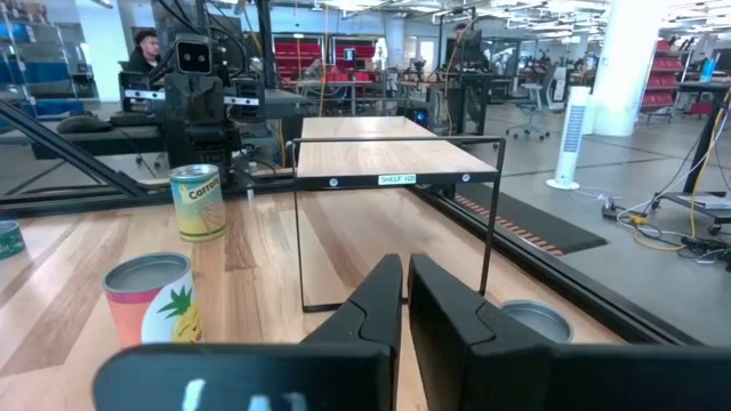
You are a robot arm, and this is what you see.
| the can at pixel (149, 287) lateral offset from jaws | left 0.193 m |
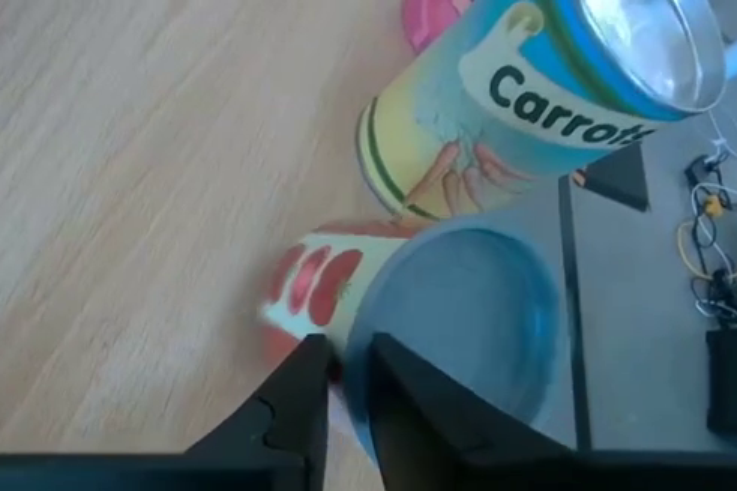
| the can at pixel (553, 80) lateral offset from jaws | right 0.056 m |
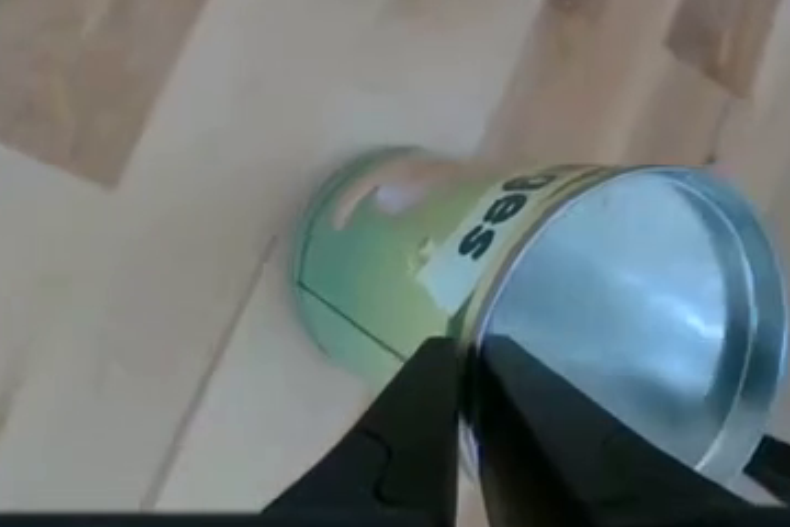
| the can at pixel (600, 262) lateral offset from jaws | right 0.024 m |
